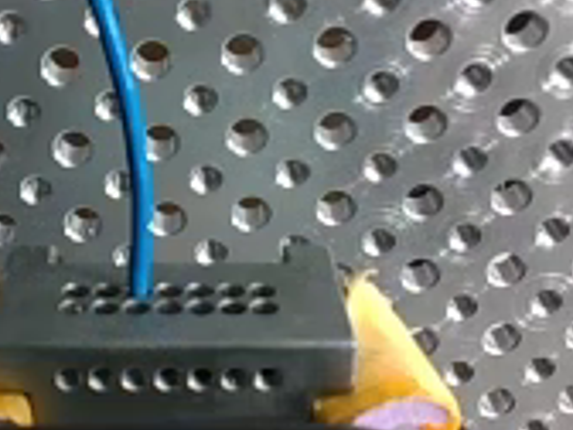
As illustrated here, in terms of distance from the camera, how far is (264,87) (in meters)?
0.228

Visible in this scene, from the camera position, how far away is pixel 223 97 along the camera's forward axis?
0.749ft

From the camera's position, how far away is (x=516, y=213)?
0.250 meters

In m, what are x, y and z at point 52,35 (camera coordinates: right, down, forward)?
(-0.050, -0.039, 0.217)

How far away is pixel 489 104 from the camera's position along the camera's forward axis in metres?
0.235

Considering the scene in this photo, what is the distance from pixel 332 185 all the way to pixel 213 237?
1.21 inches

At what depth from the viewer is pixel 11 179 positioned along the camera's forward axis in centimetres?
23.3

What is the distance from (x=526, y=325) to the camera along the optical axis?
0.872ft

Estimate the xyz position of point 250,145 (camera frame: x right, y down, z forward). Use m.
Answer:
(-0.008, -0.016, 0.238)

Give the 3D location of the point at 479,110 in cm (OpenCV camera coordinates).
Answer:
(4.2, -2.3, 23.6)

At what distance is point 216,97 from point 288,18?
0.024m

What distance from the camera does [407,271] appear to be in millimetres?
259

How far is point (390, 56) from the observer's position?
0.747 ft

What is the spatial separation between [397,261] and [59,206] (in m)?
0.082

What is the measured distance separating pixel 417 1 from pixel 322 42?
0.075 feet

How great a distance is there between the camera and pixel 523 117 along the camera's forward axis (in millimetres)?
240

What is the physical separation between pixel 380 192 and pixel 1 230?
91 mm
